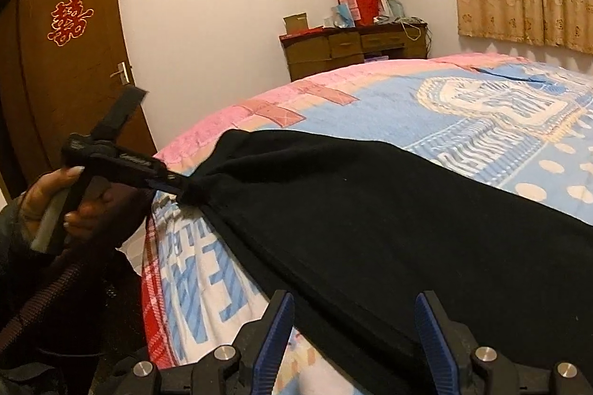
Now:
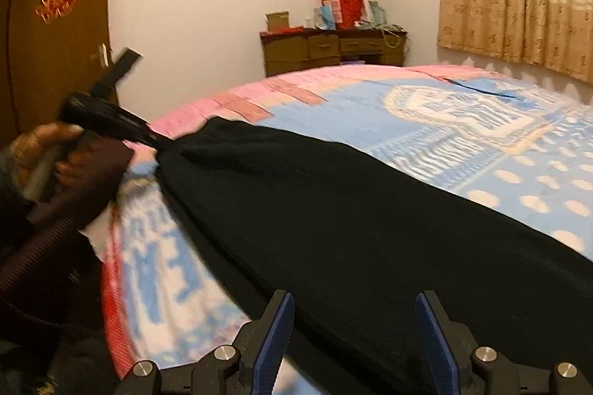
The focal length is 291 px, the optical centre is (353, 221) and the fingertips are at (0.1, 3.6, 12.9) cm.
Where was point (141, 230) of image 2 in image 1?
[179, 245]
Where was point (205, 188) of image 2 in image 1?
[244, 199]
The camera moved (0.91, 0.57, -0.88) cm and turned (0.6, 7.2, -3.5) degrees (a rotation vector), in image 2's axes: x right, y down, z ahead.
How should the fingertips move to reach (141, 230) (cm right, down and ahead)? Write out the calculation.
Same point in image 1: (179, 245)
Lens distortion: too large to triangulate
Depth ≈ 24.1 cm
Right of the camera ≈ -21.7 cm
Down from the camera ≈ 1.0 cm
Offset = (right, down, depth) - fingertips = (-21.7, 1.0, 24.1) - (0.1, 3.6, 12.9) = (-21.8, -2.6, 11.2) cm
If I closed now, would that point be between the fingertips? no
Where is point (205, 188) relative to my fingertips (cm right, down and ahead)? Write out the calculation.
Same point in image 1: (244, 199)
Lens distortion: too large to triangulate
Depth ≈ 25.8 cm
Right of the camera ≈ -14.5 cm
Down from the camera ≈ -3.2 cm
Offset = (right, down, depth) - fingertips = (-14.5, -3.2, 25.8) - (0.1, 3.6, 12.9) = (-14.6, -6.8, 12.9) cm
If I closed now, would that point be between the fingertips? no
